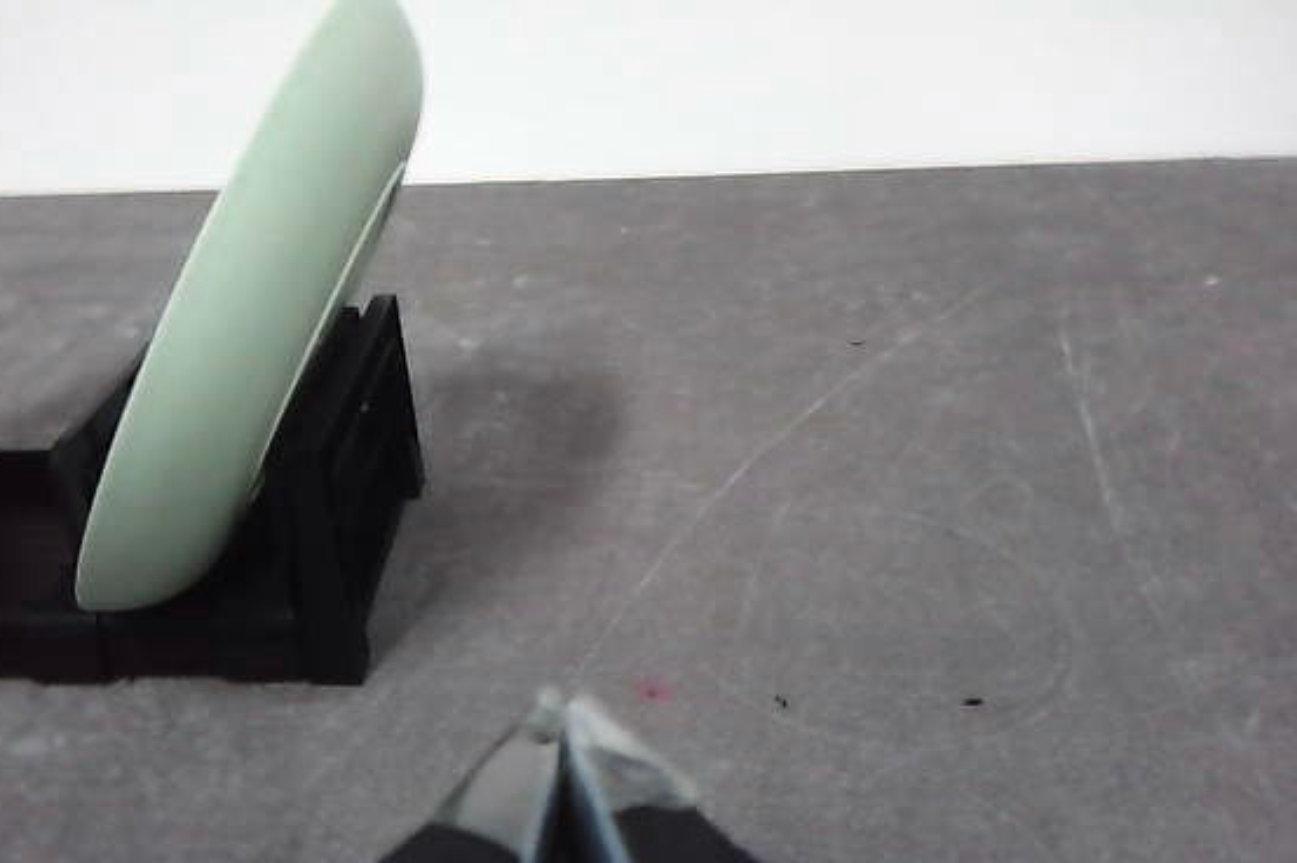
Measured from the camera, the pale green plate is 23 centimetres away.
Tip to tip, the pale green plate measures about 17 centimetres.
